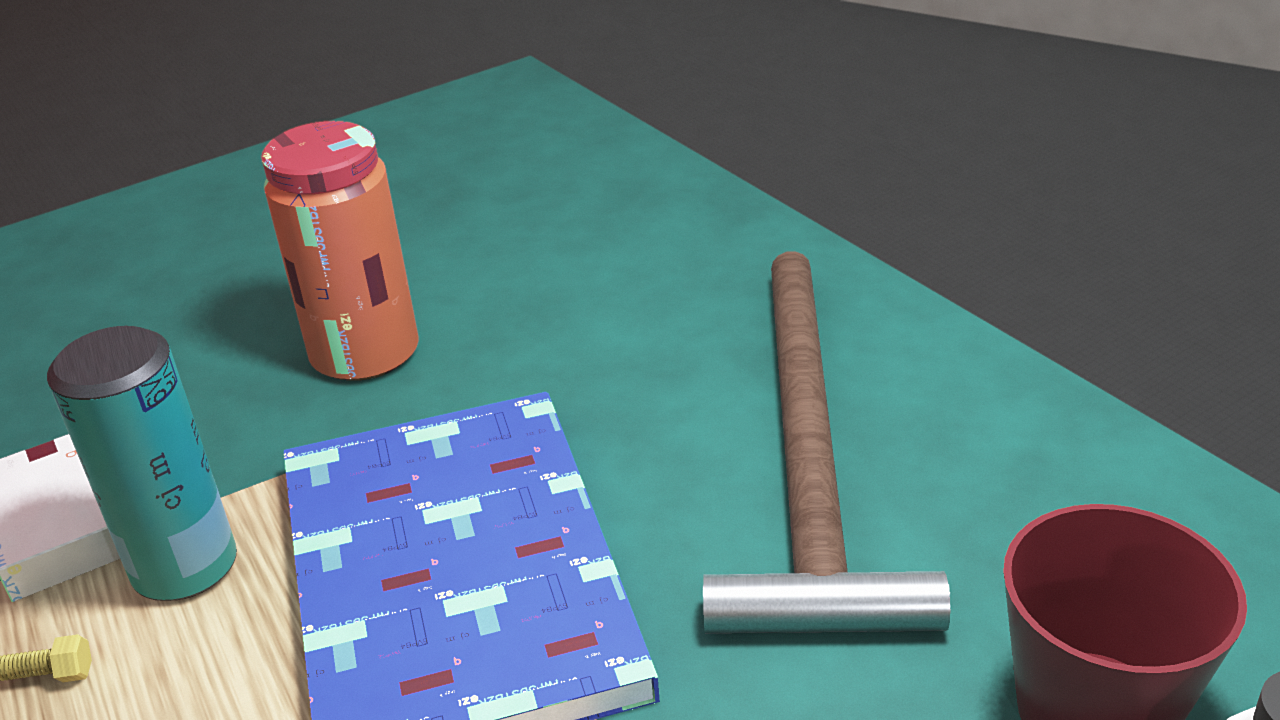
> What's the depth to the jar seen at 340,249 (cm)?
72.4 cm
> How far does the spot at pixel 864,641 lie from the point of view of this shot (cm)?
59.8 cm
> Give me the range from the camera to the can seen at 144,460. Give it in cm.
59.0 cm
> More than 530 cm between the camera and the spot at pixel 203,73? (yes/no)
no
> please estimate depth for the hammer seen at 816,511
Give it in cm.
63.2 cm
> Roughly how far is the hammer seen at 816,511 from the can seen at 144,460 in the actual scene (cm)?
31.3 cm
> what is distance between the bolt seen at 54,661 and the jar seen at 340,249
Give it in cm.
25.7 cm
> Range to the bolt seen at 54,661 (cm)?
59.6 cm
